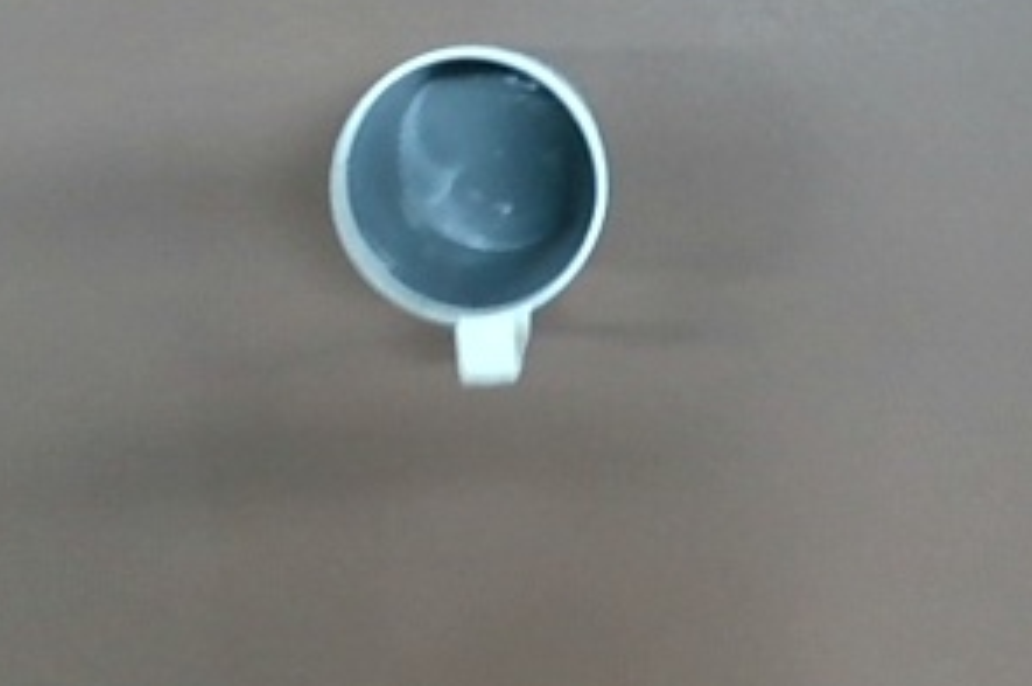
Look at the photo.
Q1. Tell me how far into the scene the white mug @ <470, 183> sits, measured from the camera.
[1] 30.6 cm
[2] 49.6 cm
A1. 2

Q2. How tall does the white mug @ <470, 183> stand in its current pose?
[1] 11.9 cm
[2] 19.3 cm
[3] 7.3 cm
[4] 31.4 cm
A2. 3

